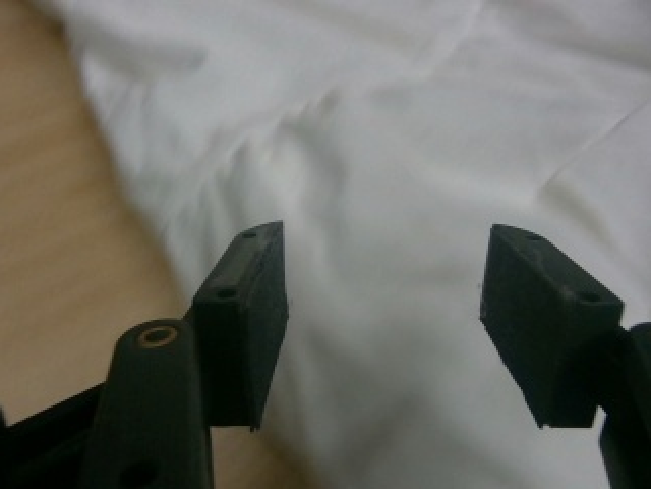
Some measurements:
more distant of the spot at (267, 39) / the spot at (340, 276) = spot at (267, 39)
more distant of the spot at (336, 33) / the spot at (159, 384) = spot at (336, 33)
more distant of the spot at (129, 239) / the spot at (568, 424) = spot at (129, 239)
